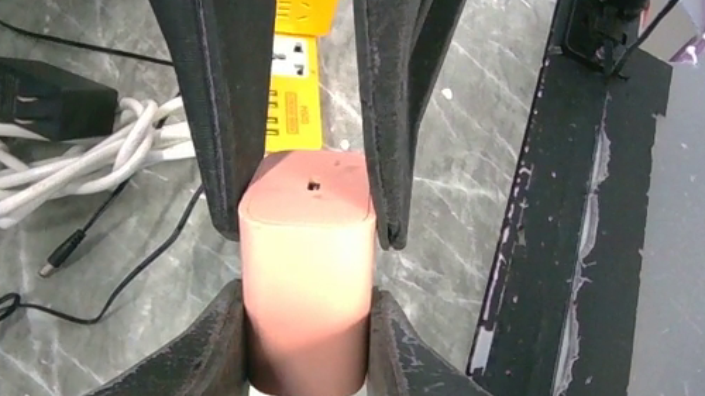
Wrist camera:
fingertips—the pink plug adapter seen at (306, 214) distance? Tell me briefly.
About 3.8cm.
